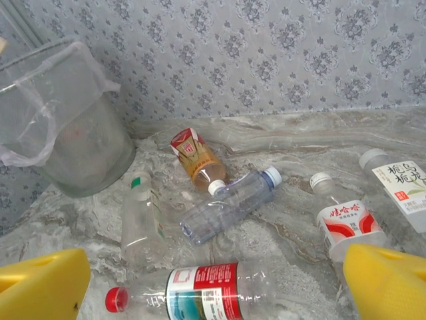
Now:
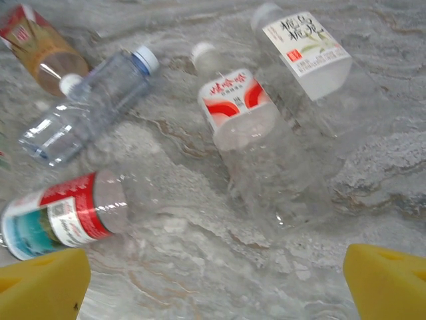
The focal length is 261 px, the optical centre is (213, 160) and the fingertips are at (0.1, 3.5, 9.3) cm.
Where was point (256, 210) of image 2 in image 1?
out of view
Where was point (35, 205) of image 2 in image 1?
[191, 286]
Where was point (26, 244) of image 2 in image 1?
[182, 315]
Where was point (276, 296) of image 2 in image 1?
out of view
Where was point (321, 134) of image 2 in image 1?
out of view
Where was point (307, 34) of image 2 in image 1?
[413, 179]
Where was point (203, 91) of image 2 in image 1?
[323, 212]
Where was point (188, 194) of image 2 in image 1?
[301, 292]
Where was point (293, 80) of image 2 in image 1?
[399, 212]
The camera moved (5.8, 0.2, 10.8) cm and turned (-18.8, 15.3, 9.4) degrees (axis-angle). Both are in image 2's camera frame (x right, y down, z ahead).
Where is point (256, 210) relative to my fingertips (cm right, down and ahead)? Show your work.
Same point in image 1: out of view, so can't triangulate
Estimated depth: about 25.1 cm
Right of the camera = (x - centre x) * depth / focal length = (256 - 213) * 25.1 / 261 = 4.1 cm
Down from the camera = (y - centre y) * depth / focal length = (210 - 160) * 25.1 / 261 = 4.8 cm
From the fingertips = (right, down, depth) - fingertips = (4.1, 4.8, 25.1) - (0.1, 3.5, 9.3) = (4.0, 1.3, 15.8) cm
Between the fingers? no
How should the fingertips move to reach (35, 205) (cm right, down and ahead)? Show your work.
Same point in image 1: (191, 286)
Lens distortion: small
Corrected for the turn = (191, 286) rotated by (18.8, -15.3, -9.4) degrees = (137, 203)
Disparity in x = 137 - 35 = 102 px
Pixels from centre = 137 - 213 = -76 px
Depth = (focal length * move right - pixels from centre * move ahead) / disparity = (261 * 5.8 - (-76) * 10.8) / 102 = (1513.8 - (-820.8)) / 102 = 2334.6 / 102 = 22.9 cm
Right of the camera: about -15.9 cm
Down from the camera: about 4.0 cm
From the fingertips = (right, down, depth) - fingertips = (-15.9, 4.0, 22.9) - (0.1, 3.5, 9.3) = (-16.0, 0.5, 13.6) cm
Between the fingers? no
